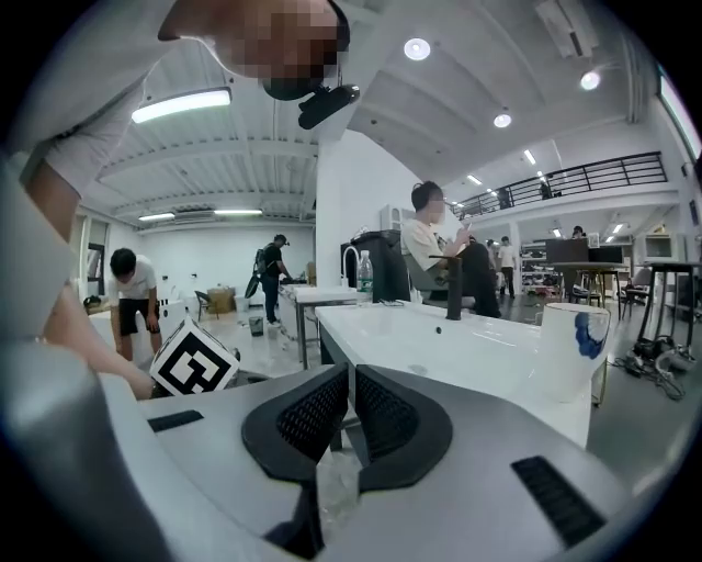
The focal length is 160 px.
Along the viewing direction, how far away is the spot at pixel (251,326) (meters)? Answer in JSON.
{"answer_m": 2.387}

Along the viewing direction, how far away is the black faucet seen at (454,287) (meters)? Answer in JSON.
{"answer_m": 0.414}

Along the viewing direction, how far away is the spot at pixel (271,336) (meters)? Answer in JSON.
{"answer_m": 2.303}

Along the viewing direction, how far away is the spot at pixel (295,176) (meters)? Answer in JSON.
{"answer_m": 2.742}

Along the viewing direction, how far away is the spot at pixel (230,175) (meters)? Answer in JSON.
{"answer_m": 2.353}

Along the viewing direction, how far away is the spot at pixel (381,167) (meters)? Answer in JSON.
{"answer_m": 2.851}

